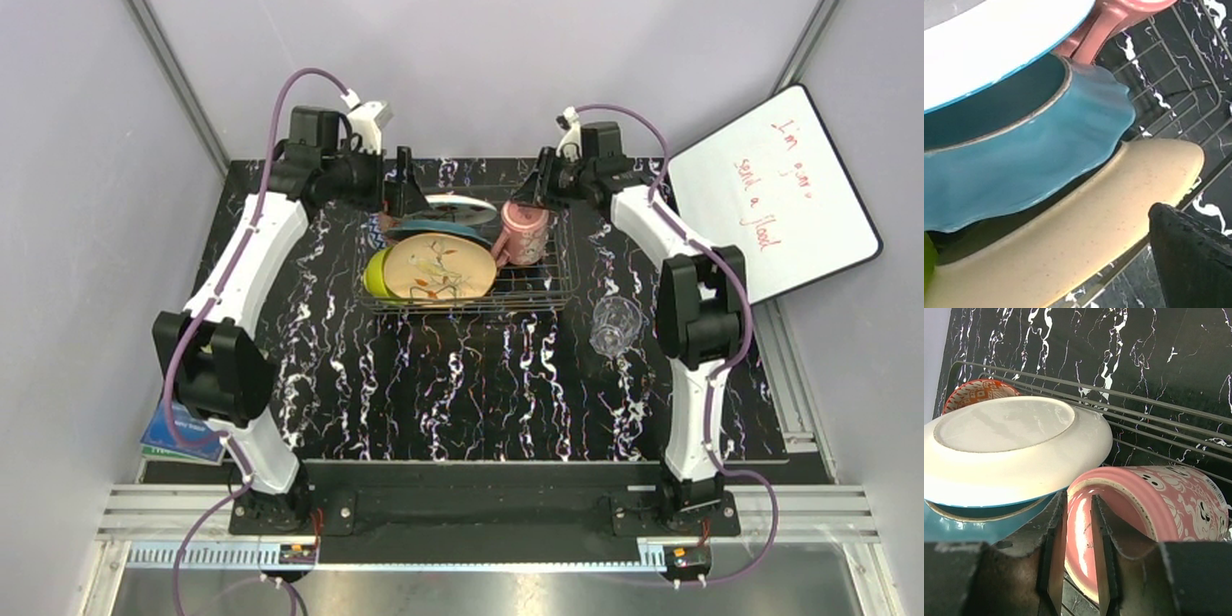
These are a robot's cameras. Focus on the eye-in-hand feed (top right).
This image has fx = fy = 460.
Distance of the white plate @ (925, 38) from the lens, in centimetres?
20.4 centimetres
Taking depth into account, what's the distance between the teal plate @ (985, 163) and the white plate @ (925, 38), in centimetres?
6.3 centimetres
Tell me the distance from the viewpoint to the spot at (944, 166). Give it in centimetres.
21.0 centimetres
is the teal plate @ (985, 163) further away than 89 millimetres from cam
yes
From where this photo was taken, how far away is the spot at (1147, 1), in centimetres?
31.2 centimetres
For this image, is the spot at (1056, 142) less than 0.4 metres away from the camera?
yes
